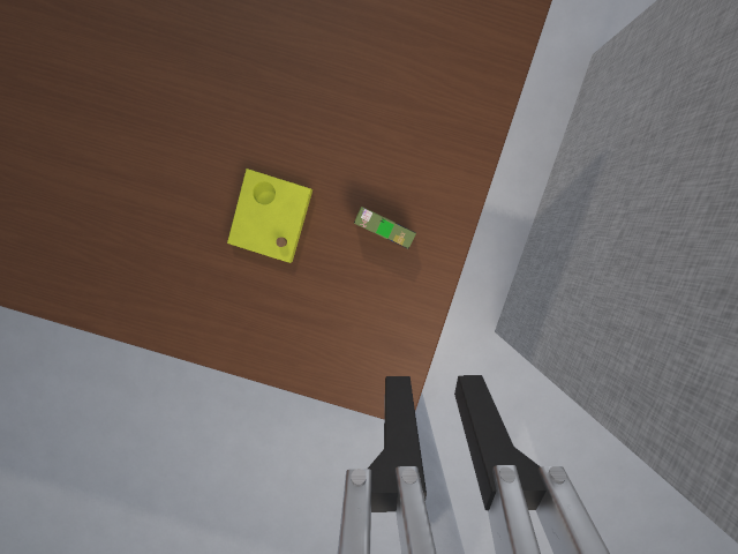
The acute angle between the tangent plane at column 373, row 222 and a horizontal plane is 0 degrees.
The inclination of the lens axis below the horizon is 83 degrees.
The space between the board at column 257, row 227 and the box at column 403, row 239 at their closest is 4.6 cm.
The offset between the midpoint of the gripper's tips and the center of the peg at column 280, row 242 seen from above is 12.2 cm.
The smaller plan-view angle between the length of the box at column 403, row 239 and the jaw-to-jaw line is 26 degrees.
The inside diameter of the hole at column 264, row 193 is 2.0 cm.
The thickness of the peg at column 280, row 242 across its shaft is 0.8 cm.
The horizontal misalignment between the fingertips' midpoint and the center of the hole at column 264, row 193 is 15.7 cm.
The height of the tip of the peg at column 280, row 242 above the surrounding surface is 0.7 cm.
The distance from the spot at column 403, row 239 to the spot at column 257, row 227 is 13.0 cm.
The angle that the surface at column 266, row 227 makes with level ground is 0 degrees.
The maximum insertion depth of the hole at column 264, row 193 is 0.6 cm.
